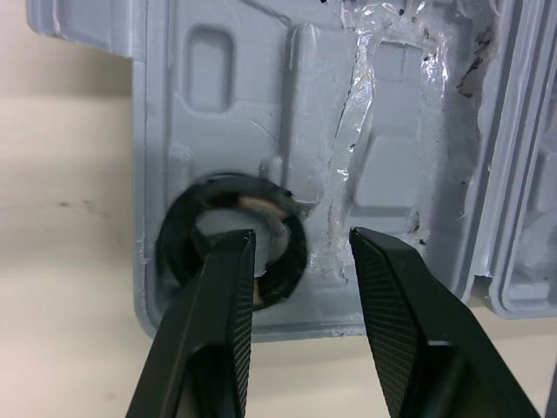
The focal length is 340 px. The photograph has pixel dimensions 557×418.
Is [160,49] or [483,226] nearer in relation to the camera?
[160,49]

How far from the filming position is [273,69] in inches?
4.35

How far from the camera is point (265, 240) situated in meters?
0.12

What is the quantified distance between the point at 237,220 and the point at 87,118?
5.8 centimetres

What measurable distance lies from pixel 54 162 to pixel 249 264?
74mm

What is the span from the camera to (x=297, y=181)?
0.392 feet

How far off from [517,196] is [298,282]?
9.6 cm

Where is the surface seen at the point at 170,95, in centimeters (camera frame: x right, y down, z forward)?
(-3.1, -3.5, 10.3)

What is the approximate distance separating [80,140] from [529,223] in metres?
0.18

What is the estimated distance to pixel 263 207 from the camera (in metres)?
0.11

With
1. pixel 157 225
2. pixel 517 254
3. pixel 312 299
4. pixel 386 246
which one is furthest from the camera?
pixel 517 254

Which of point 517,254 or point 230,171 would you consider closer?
point 230,171

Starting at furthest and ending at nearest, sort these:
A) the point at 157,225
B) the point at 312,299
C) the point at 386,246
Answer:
the point at 312,299 → the point at 157,225 → the point at 386,246

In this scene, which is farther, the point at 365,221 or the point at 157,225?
the point at 365,221

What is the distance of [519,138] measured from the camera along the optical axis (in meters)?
0.13

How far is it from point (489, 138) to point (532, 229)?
5.0 cm

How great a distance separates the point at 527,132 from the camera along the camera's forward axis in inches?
5.21

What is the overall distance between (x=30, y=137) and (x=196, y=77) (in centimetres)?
5.6

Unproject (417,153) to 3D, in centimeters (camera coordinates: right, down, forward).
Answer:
(5.4, -2.2, 13.0)

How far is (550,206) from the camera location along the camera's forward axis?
14.8cm

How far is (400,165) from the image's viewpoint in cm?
13.0

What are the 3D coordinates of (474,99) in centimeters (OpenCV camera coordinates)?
(7.6, -4.2, 12.9)

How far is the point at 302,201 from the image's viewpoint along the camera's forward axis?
0.400 feet
